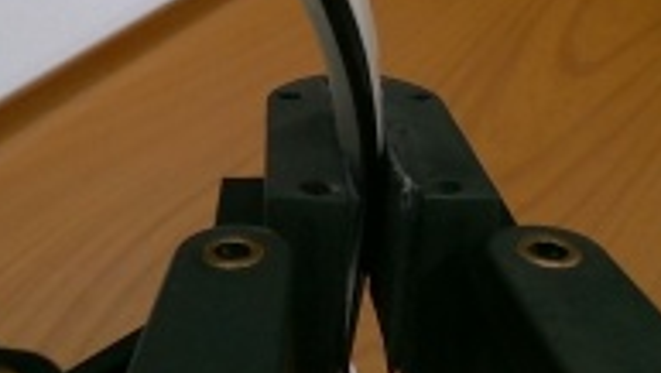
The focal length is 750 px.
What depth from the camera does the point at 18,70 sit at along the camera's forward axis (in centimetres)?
25.9

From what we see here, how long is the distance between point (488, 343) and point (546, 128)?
0.716ft

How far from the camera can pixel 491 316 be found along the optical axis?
0.08 meters

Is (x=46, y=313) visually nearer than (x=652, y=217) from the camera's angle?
Yes

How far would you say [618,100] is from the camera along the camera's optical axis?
304 mm

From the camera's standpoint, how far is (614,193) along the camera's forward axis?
27.5 centimetres

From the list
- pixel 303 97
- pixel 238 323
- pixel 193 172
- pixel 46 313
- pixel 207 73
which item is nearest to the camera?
pixel 238 323

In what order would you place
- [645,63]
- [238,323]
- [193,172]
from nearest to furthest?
1. [238,323]
2. [193,172]
3. [645,63]

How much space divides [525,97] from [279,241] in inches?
9.25

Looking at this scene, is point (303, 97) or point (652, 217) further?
point (652, 217)

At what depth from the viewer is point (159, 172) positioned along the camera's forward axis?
0.24 meters

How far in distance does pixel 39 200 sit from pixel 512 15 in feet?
0.68

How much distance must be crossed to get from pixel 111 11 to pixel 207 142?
75 millimetres

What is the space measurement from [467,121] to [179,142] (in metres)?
0.11

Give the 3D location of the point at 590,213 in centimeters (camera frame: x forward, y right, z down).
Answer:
(26.7, 9.1, 0.9)

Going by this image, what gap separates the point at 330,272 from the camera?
0.09m

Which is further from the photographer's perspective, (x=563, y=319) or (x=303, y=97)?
(x=303, y=97)

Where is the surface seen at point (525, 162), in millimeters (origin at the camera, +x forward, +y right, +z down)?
(275, 71, -9)

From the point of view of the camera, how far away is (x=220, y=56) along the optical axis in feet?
0.91

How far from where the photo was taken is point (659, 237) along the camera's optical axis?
268mm

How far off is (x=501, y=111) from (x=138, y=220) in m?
0.14

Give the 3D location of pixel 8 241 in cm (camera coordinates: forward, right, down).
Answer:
(21.9, -9.6, 1.6)

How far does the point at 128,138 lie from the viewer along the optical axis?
0.25 m
